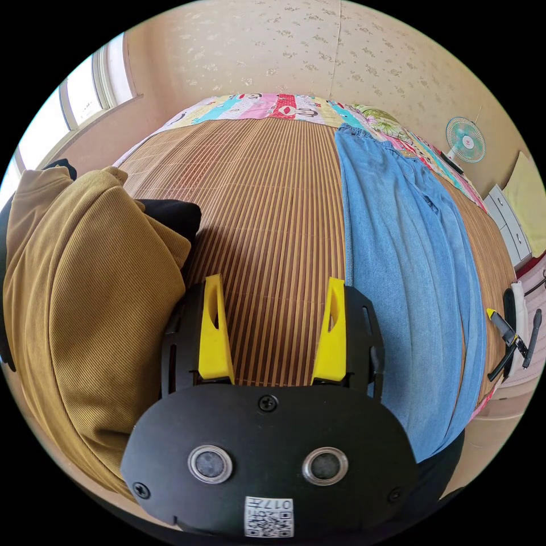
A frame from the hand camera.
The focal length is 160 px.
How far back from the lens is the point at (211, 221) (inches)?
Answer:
The point at (211, 221) sits 8.5 in from the camera.
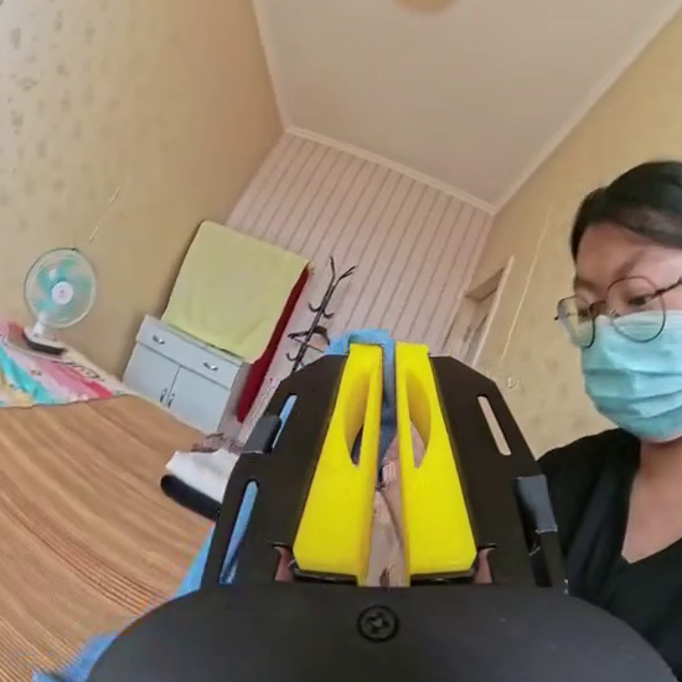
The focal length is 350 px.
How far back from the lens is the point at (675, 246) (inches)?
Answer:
The point at (675, 246) sits 7.3 in from the camera.
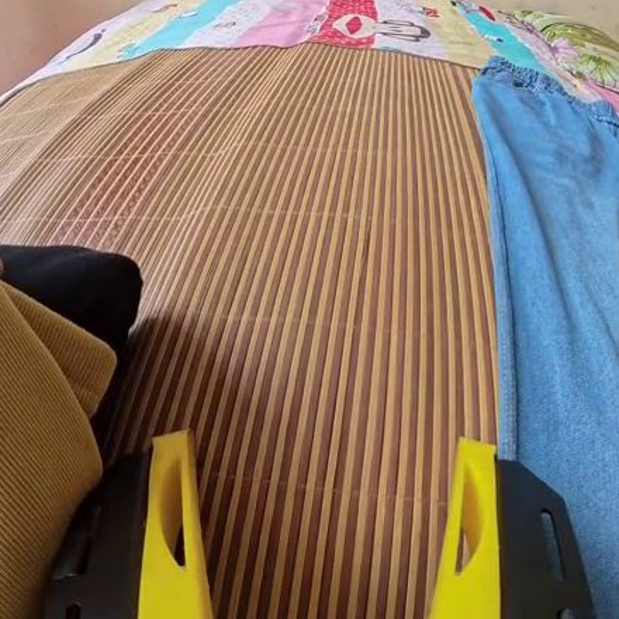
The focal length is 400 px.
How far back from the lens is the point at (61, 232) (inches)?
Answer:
The point at (61, 232) sits 11.0 in from the camera.
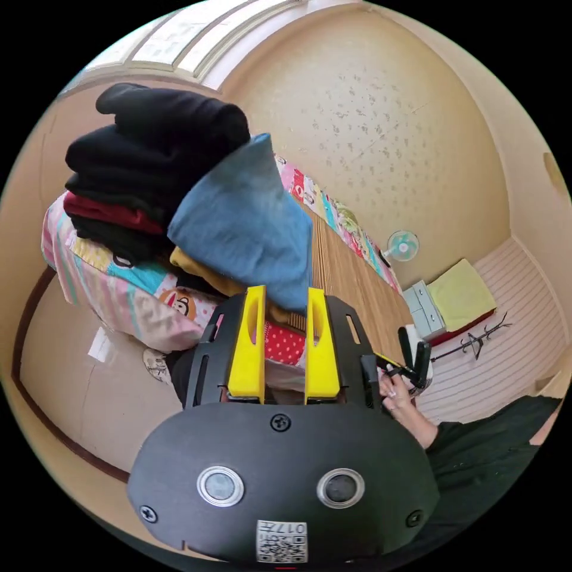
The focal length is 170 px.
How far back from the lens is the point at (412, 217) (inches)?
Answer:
The point at (412, 217) sits 63.2 in from the camera.
